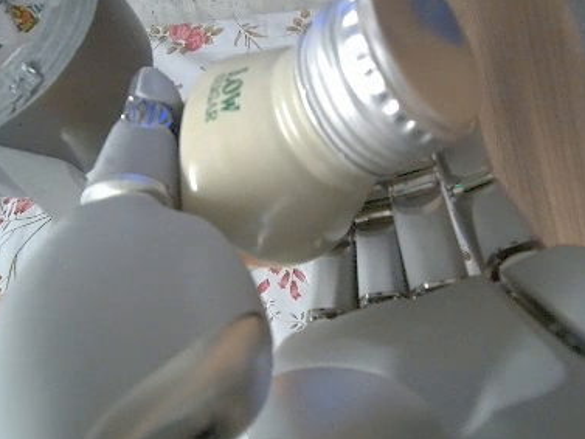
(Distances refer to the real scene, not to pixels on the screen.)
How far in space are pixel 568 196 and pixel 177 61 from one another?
0.661 meters

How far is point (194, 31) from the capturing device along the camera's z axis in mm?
708

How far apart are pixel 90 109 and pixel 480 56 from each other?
46.0 cm

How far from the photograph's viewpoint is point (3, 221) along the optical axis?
1.791 feet

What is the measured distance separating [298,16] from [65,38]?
0.625 metres

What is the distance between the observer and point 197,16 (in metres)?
0.836

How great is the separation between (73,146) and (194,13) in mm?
789

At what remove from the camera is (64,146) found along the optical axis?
0.174 meters

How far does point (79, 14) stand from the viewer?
16.2 cm

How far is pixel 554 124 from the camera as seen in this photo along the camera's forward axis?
0.300 m

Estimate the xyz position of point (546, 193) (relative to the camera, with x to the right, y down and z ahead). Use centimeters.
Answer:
(23.3, -2.2, 30.9)

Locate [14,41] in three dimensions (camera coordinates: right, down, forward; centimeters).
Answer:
(-16.4, -9.7, 20.5)

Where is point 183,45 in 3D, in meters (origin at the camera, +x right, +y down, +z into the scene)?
(-0.218, -0.322, 0.693)

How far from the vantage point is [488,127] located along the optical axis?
0.419 meters

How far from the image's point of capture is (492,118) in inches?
16.09

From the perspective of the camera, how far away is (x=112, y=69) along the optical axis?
17.7 cm
